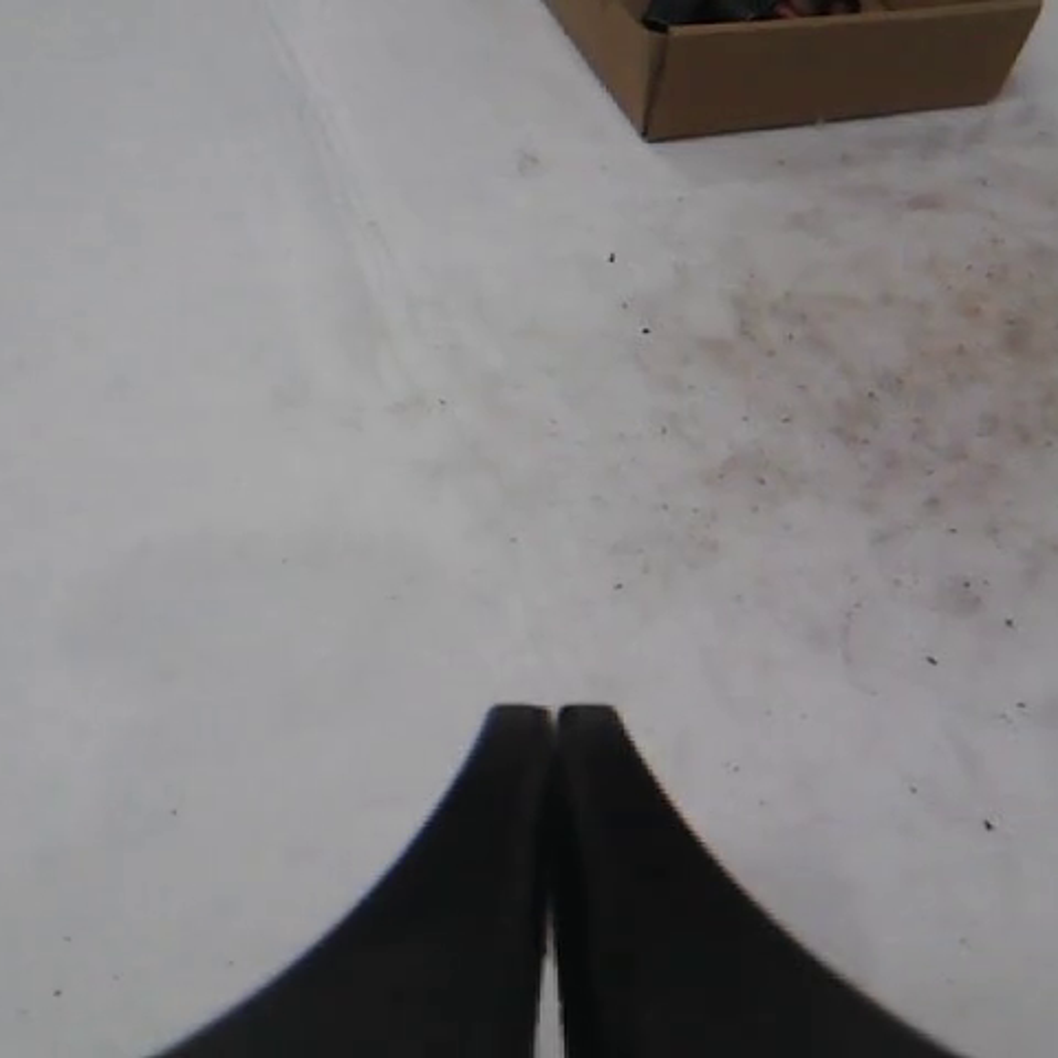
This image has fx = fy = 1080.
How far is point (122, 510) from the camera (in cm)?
25.3
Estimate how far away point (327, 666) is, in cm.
23.0
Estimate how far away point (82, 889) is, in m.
0.196
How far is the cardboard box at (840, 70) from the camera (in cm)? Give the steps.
Actual span: about 15.4 cm
Endpoints: (596, 70), (1008, 70)
Apparent span = 1008 - 596 = 412 px
Depth = focal length * actual span / apparent span = 1080 * 15.4 / 412 = 40.4 cm
